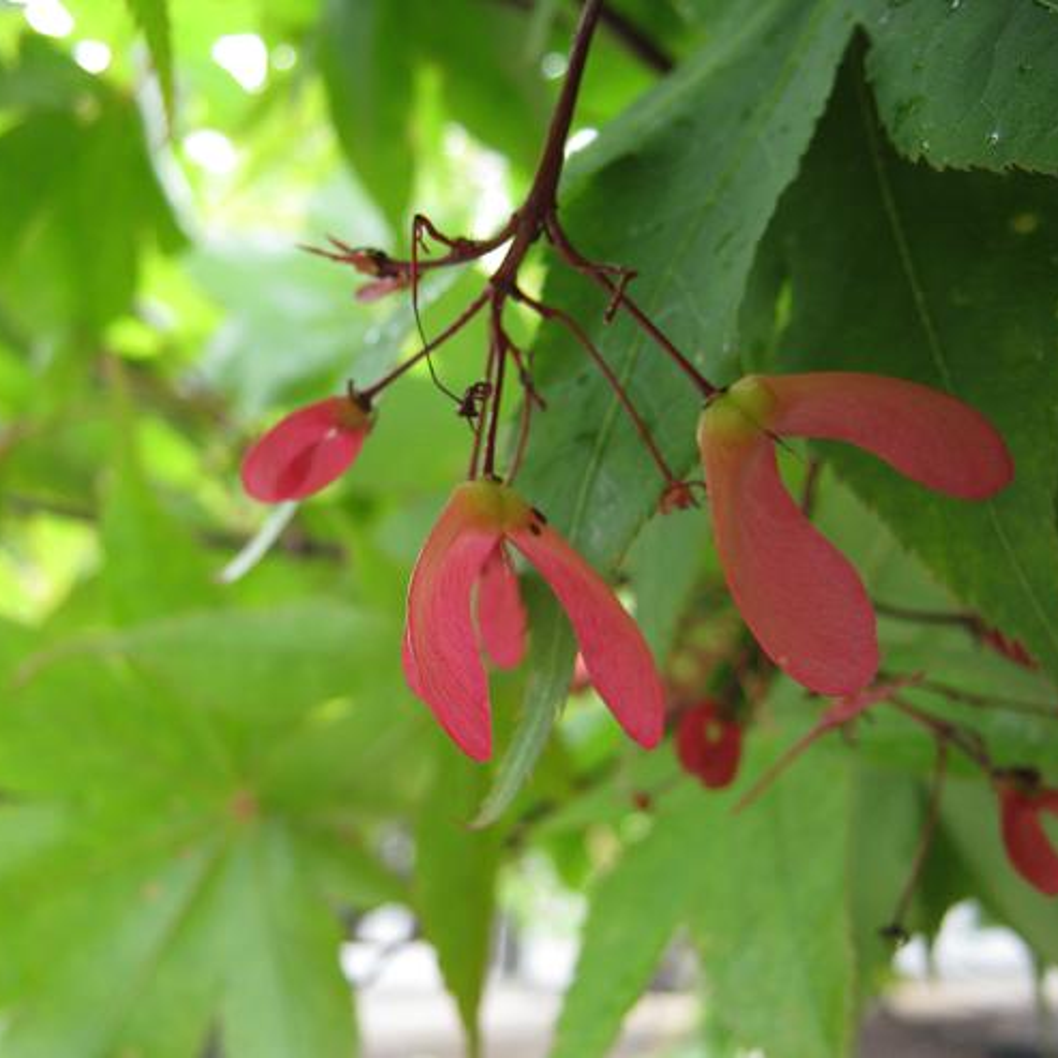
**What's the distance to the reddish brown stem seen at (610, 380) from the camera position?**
About 15.1 cm from the camera.

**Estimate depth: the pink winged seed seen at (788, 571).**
Approximately 14.1 cm.

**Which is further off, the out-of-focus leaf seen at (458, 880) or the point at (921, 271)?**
The out-of-focus leaf seen at (458, 880), I'd say.

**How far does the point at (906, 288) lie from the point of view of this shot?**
Estimated at 15.6 cm.

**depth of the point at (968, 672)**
19.4 cm or so.

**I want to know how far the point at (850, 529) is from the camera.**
Somewhere near 20.6 cm.

